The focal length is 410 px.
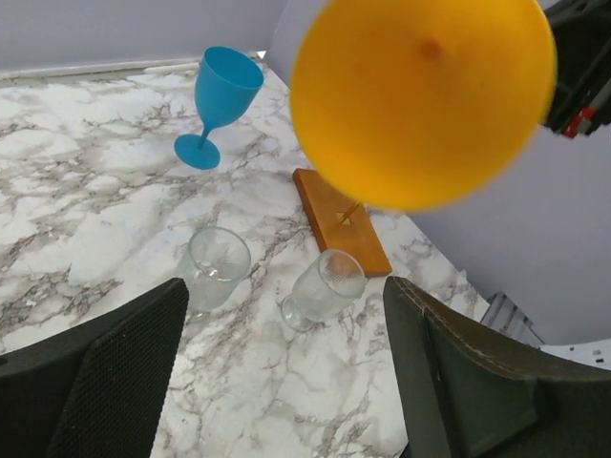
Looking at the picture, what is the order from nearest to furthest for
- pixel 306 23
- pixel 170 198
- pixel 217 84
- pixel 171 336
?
pixel 171 336
pixel 217 84
pixel 170 198
pixel 306 23

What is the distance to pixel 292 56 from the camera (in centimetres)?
94.2

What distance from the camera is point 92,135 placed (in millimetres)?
579

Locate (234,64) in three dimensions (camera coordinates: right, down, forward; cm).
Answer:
(-9.9, -22.9, 57.6)

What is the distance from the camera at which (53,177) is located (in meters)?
0.512

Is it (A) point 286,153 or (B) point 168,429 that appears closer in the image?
(B) point 168,429

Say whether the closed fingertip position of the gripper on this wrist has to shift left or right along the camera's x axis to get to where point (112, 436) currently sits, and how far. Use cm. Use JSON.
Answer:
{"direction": "left", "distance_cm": 3.5}

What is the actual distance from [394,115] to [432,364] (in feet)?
0.287

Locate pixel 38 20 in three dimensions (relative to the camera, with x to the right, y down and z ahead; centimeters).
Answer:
(-36.5, -28.5, 56.2)

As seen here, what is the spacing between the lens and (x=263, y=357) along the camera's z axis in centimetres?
51.0

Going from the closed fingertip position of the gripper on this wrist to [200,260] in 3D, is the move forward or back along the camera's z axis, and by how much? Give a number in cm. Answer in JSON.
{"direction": "forward", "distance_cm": 31.0}

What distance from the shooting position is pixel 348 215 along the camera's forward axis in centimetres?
70.8

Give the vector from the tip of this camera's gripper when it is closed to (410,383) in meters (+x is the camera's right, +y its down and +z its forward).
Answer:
(0.037, 0.023, -0.033)

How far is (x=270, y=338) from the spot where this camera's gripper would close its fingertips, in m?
0.401

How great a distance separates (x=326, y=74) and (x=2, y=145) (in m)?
0.525

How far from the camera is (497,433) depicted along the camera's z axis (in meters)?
0.065

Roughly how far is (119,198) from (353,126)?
18.47 inches

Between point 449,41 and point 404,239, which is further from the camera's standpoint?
point 404,239

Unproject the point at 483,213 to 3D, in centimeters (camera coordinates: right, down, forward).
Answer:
(35.1, -3.1, 81.2)

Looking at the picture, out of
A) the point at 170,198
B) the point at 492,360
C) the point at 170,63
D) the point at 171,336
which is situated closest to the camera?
the point at 492,360

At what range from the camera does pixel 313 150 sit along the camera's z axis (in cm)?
15.9

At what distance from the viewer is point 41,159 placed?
1.702 feet

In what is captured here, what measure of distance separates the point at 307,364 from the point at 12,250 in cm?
36.5

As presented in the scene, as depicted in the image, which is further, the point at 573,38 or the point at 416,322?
the point at 573,38

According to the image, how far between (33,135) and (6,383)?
58.4cm

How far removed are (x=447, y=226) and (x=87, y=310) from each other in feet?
2.270

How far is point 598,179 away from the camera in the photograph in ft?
2.215
